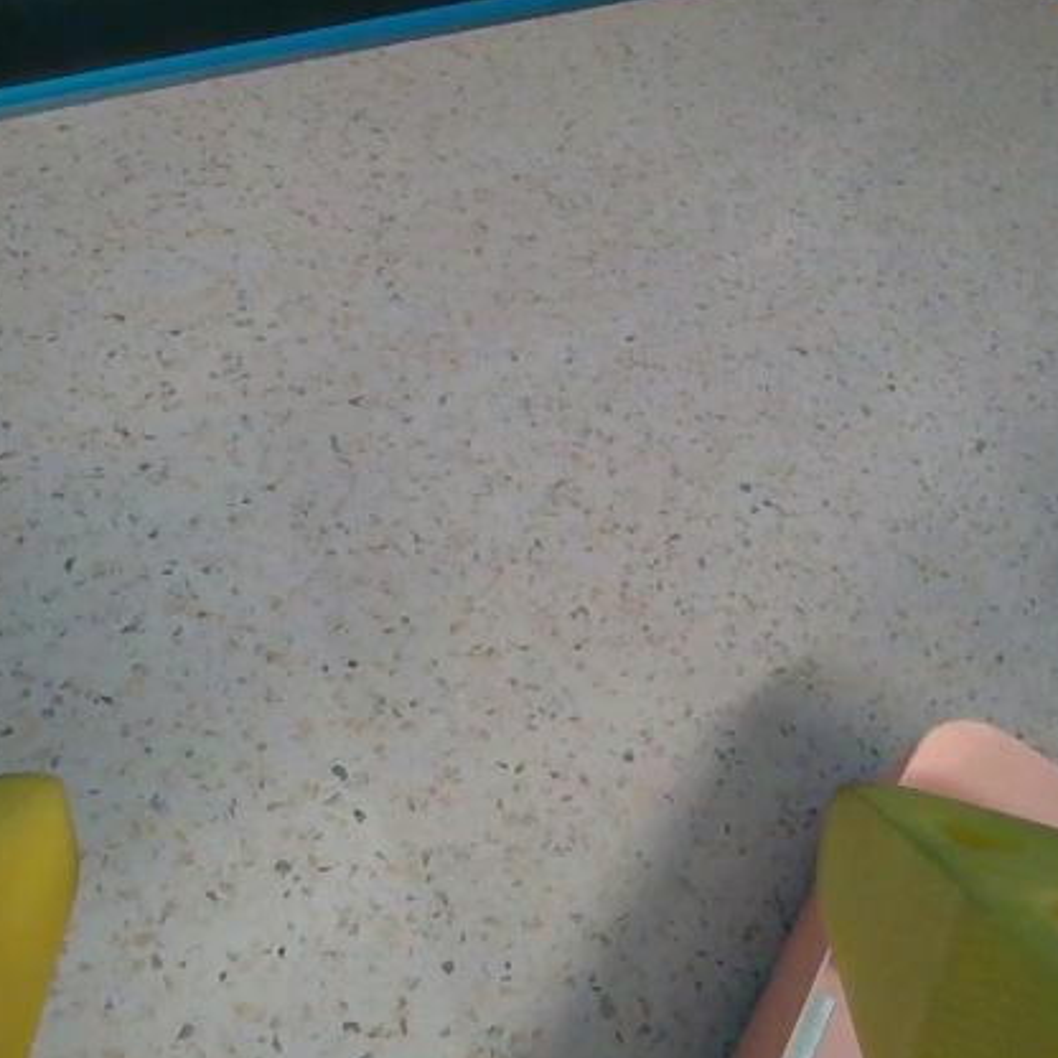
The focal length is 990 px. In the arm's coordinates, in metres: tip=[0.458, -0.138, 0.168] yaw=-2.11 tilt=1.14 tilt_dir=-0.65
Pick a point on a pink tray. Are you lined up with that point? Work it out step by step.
Pink tray: pixel (799, 1033)
Going straight down, the gripper lands at: (287, 1053)
Offset right in the image: about 0.115 m
Offset up in the image: about 0.007 m
Image right, in the arm's axes = (cos(yaw), sin(yaw)) = (cos(-2.11), sin(-2.11)) = (-0.513, -0.858)
Image up, in the arm's axes = (-sin(yaw), cos(yaw)) = (0.858, -0.513)
Move = offset right * image right + offset up * image up = 0.115 * (-0.513, -0.858) + 0.007 * (0.858, -0.513) = (-0.053, -0.102) m
Goal = tip + move = (0.458, -0.138) + (-0.053, -0.102) = (0.405, -0.240) m
Distance to move = sqrt((-0.053)^2 + (-0.102)^2) = 0.115 m
Lined up (within 0.02 m)? 0.115 >= 0.02, so no
